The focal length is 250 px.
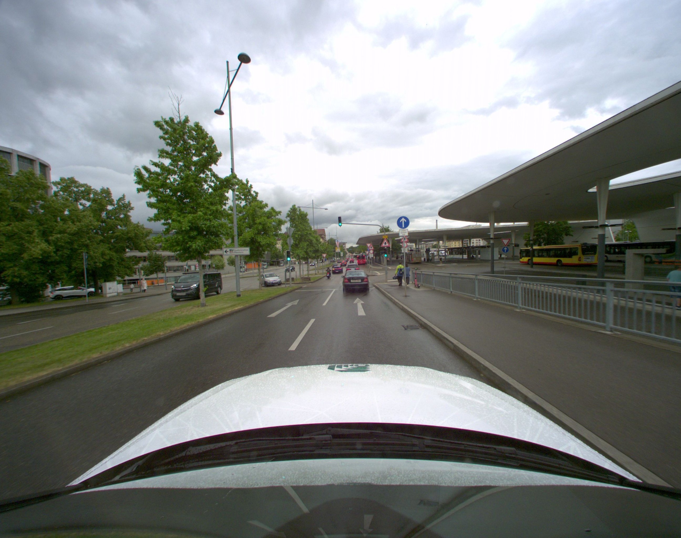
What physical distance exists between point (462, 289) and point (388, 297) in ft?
11.2

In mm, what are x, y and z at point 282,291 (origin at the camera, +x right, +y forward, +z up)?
(-4226, 17132, -1570)

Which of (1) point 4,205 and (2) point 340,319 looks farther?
(1) point 4,205

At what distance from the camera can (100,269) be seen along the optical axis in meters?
25.8

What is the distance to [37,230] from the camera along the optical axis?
19.3m

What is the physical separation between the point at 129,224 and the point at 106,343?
29243 mm

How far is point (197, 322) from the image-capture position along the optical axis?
7.16 meters

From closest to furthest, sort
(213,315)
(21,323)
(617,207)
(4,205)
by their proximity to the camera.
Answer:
(213,315), (21,323), (4,205), (617,207)

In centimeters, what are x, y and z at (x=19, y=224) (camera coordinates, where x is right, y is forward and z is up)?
(-2254, 1764, 296)

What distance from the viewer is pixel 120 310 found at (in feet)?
49.9

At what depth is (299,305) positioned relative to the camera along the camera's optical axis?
10865 mm

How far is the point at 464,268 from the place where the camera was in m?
40.1

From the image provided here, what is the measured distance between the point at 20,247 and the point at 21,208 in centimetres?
313

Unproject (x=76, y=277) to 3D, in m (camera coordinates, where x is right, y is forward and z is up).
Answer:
(-29.09, 27.58, -1.06)

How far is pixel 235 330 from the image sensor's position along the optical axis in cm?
644

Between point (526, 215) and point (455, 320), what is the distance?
1240 inches

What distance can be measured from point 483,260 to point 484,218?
103ft

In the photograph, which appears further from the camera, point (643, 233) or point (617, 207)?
point (643, 233)

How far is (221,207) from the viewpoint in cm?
1106

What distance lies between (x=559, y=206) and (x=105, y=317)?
35.7 meters

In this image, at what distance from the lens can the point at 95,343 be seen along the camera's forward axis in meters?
5.32

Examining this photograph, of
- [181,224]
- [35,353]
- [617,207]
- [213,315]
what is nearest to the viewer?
[35,353]

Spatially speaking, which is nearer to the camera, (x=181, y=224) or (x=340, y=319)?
(x=340, y=319)
